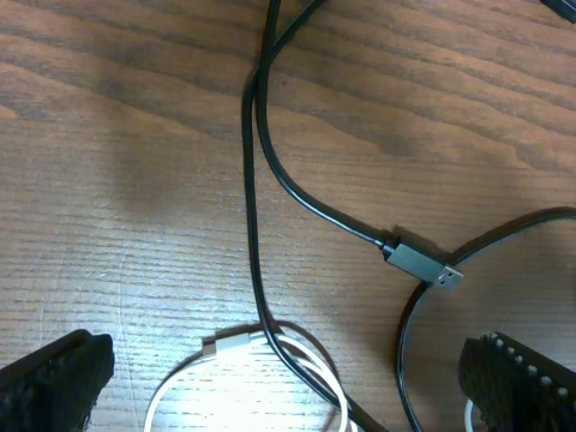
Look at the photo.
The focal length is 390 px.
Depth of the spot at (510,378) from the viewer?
It's roughly 0.081 m from the lens.
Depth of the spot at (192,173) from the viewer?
It's roughly 0.177 m from the lens.
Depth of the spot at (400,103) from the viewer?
It's roughly 0.191 m from the lens.
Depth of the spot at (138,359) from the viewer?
It's roughly 0.184 m from the lens.
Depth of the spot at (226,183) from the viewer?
It's roughly 0.181 m from the lens.
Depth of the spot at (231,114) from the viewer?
It's roughly 0.177 m from the lens.
